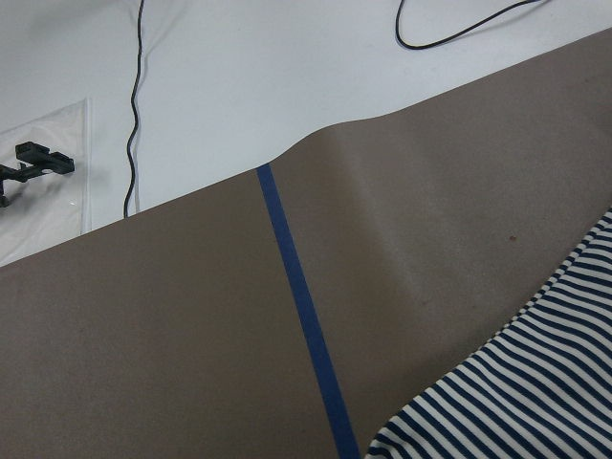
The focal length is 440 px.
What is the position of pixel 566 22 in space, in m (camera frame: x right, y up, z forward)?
(0.264, 0.213, 0.448)

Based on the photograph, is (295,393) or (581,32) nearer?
(295,393)

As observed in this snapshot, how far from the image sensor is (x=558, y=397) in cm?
19.1

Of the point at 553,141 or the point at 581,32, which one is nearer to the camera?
the point at 553,141

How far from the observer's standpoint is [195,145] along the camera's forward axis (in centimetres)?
49.1

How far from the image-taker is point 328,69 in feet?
1.636

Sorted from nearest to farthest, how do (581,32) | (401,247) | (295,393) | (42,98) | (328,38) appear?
(295,393) < (401,247) < (581,32) < (328,38) < (42,98)

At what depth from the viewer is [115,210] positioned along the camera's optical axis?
1.550 ft

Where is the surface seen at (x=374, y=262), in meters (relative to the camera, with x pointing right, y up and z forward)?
(0.039, -0.018, 0.257)

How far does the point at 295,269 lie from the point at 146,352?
0.102m

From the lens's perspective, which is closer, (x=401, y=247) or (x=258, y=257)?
(x=401, y=247)

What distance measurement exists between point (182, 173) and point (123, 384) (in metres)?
0.265

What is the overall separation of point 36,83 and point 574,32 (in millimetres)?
672

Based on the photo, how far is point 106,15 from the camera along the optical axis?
0.666 m

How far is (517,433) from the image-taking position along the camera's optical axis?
0.184m

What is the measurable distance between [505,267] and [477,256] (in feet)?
0.049

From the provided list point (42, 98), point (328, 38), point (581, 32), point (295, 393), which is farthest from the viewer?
point (42, 98)

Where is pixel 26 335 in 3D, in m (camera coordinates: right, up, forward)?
(-0.186, -0.068, 0.294)

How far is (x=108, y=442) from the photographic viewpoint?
24.6 centimetres

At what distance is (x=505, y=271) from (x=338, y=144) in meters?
0.132

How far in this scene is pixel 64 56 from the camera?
641 millimetres

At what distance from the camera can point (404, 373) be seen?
22.5 cm

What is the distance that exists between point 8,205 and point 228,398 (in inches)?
16.80
